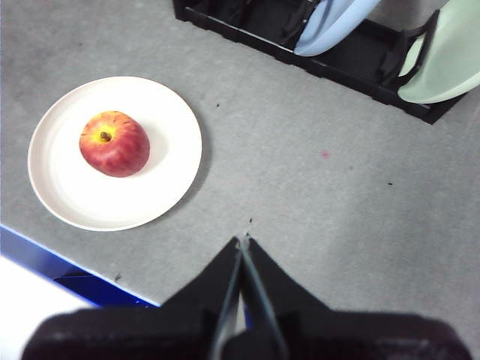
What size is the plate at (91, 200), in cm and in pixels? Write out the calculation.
Physical size ≈ 19.6 cm
Opposite edges: (28, 153), (200, 153)
Apparent size = 200 - 28 = 172 px
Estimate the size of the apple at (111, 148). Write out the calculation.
Physical size ≈ 6.6 cm
Opposite edges: (98, 169), (132, 118)
Apparent size = sqrt((132 - 98)^2 + (169 - 118)^2) = 61 px
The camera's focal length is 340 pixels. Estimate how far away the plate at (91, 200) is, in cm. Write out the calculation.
Distance from the camera = focal length * physical size / apparent size = 340 * 19.6 / 172 = 38.7 cm
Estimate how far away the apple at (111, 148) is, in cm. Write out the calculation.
Distance from the camera = focal length * physical size / apparent size = 340 * 6.6 / 61 = 36.8 cm
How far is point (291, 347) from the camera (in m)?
0.065
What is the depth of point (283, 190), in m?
0.423
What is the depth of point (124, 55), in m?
0.474
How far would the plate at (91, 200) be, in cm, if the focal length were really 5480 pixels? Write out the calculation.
Distance from the camera = focal length * physical size / apparent size = 5480 * 19.6 / 172 = 624.5 cm
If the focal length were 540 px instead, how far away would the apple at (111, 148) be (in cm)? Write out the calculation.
Distance from the camera = focal length * physical size / apparent size = 540 * 6.6 / 61 = 58.4 cm
